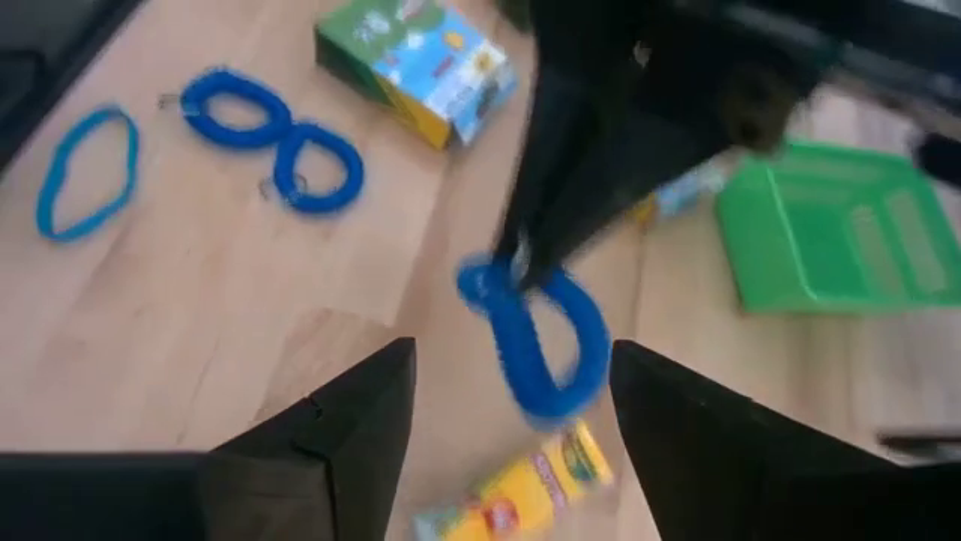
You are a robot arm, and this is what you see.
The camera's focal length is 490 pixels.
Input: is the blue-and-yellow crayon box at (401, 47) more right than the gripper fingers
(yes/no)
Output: no
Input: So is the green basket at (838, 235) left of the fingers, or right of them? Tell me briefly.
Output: Confirmed: right.
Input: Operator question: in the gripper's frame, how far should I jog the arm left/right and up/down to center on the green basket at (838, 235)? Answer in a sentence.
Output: Move the gripper 269 mm to the right and 49 mm down.
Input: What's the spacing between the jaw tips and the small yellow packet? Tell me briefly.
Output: Roughly 140 mm.
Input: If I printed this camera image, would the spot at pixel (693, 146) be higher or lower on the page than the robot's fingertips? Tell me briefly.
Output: The spot at pixel (693, 146) is higher in the camera image.
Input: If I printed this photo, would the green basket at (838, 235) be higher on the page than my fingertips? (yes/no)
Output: Yes.
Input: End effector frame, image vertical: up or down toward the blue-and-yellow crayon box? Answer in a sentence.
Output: Shift up.
